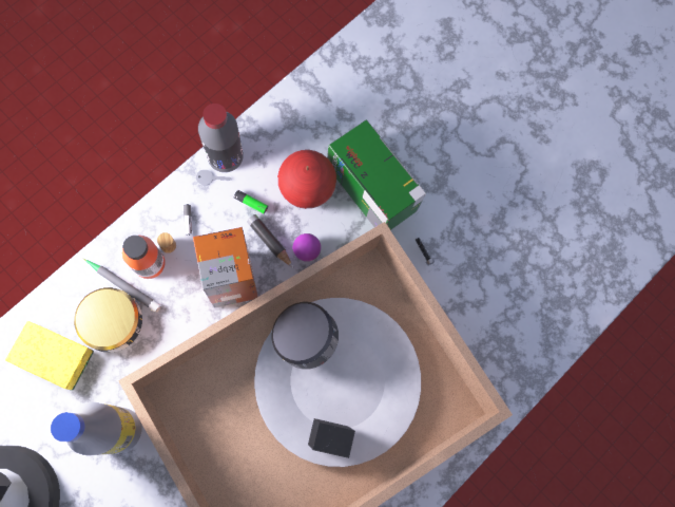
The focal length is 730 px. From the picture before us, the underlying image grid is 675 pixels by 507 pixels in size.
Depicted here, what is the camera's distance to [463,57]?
1131 mm

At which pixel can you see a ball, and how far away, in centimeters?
(307, 247), 100.1 centimeters

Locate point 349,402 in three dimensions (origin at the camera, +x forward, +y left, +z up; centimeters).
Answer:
(98.4, -1.6, -20.2)

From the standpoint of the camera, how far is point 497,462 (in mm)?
1742

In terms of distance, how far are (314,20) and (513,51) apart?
99.1 centimetres

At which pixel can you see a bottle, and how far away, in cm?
(97, 429), 80.0 cm

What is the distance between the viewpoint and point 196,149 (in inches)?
74.76

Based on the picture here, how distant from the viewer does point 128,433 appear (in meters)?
0.892

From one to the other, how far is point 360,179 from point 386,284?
15.7 cm

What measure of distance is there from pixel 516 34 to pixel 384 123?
0.863 ft

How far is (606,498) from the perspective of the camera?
1735 millimetres

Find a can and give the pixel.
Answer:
(108, 319)

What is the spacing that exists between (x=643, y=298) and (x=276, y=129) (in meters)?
1.210

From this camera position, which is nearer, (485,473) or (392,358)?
(392,358)

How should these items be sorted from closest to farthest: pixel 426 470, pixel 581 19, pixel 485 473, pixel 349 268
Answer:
1. pixel 426 470
2. pixel 349 268
3. pixel 581 19
4. pixel 485 473

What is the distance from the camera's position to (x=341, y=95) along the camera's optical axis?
110.4cm

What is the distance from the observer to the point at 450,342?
3.141 feet

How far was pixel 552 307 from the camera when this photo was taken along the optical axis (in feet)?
3.409

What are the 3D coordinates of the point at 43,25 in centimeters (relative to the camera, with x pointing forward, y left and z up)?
(196.3, 79.4, 61.4)

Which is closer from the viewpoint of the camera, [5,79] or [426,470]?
[426,470]
